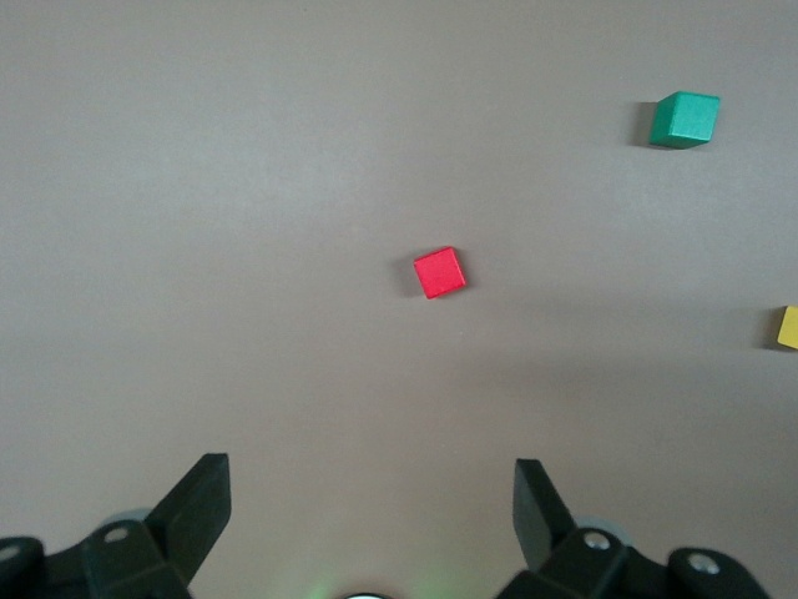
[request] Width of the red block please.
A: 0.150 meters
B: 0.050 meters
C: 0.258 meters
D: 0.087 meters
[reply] B
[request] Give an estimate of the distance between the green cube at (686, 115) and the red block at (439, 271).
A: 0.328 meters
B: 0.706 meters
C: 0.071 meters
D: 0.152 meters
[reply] A
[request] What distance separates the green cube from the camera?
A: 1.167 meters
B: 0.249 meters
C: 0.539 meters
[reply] C
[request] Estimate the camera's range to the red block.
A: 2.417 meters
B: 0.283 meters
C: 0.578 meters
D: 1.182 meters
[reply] C
